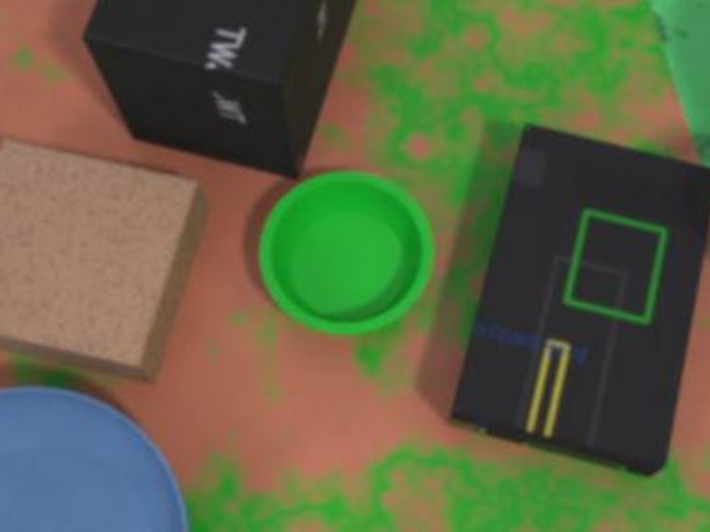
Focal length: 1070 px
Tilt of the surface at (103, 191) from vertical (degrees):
90
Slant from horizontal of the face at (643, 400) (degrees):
0
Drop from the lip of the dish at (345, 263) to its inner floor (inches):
0.5
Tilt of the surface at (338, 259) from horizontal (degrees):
0
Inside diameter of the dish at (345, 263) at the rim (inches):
1.8
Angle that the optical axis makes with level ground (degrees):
70
